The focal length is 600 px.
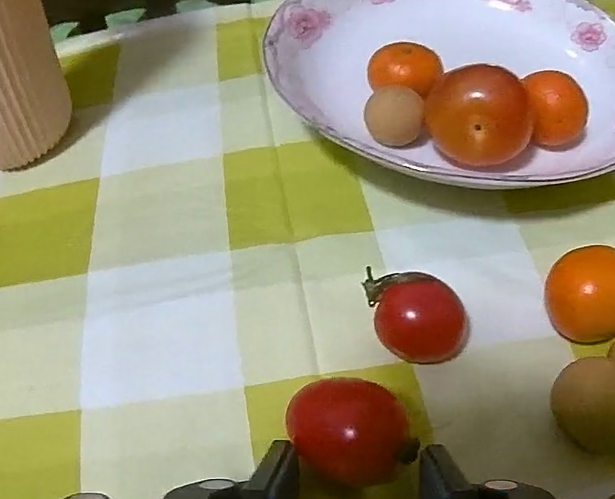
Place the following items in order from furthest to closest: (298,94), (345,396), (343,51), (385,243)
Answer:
(343,51), (298,94), (385,243), (345,396)

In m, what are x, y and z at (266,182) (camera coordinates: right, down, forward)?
(-0.017, -0.028, 0.250)

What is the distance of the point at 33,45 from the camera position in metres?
0.233

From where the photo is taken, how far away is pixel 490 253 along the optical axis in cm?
22.0

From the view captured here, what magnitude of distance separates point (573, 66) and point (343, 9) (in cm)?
12.3

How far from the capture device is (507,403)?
0.591ft

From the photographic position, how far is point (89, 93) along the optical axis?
0.301m

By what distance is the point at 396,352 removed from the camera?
186 mm

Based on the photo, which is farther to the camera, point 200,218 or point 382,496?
point 200,218

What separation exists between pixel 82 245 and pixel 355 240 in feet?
0.361

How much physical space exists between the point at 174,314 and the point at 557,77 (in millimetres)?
180

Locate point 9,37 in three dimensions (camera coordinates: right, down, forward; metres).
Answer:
(-0.125, -0.092, 0.218)

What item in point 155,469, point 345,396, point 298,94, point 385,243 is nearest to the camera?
point 345,396

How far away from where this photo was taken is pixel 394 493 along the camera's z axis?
163 millimetres

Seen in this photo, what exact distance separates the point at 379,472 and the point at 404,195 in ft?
0.419

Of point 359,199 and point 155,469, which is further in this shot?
point 359,199

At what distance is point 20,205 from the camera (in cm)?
25.1

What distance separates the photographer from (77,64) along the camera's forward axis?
1.051ft

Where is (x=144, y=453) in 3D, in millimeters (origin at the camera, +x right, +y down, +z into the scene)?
(-52, 63, 175)

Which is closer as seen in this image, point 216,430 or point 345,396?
point 345,396

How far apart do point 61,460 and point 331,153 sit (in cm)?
16.4

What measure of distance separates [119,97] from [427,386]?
0.706ft

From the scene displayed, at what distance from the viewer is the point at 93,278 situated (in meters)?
0.221
